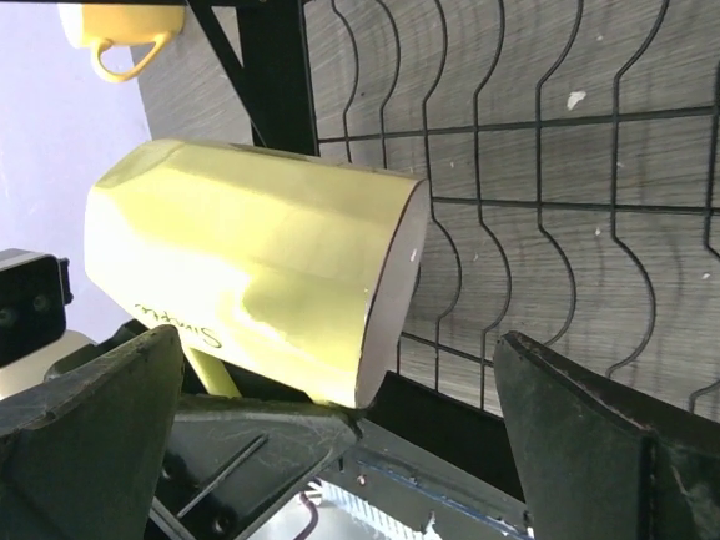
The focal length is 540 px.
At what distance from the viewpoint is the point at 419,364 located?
1.148ft

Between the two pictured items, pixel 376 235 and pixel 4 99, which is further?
pixel 4 99

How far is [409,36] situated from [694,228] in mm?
188

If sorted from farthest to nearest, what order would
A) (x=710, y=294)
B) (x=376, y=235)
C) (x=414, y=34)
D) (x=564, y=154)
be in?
1. (x=414, y=34)
2. (x=564, y=154)
3. (x=710, y=294)
4. (x=376, y=235)

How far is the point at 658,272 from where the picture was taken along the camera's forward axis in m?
0.24

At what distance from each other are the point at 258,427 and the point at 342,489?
0.35 metres

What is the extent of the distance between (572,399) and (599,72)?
190 millimetres

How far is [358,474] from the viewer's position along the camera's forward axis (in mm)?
483

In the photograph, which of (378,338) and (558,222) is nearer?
(378,338)

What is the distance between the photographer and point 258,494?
205 millimetres

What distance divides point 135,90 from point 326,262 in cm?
67.3

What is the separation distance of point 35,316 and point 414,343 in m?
0.21

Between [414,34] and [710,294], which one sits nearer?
[710,294]

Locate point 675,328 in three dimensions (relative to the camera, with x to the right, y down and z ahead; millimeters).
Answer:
(140, 26, 240)

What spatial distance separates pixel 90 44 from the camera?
0.50 m

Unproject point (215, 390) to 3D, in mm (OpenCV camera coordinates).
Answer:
(-58, 48, 212)

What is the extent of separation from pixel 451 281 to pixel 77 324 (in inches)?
23.83

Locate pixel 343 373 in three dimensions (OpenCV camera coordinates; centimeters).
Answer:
(-0.5, 3.0, 15.7)

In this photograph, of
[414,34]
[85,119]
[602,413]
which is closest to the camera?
[602,413]

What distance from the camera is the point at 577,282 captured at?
0.27 metres

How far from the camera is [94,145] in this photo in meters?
0.74

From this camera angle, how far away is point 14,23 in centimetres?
67.6

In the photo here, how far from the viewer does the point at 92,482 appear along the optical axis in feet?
0.31
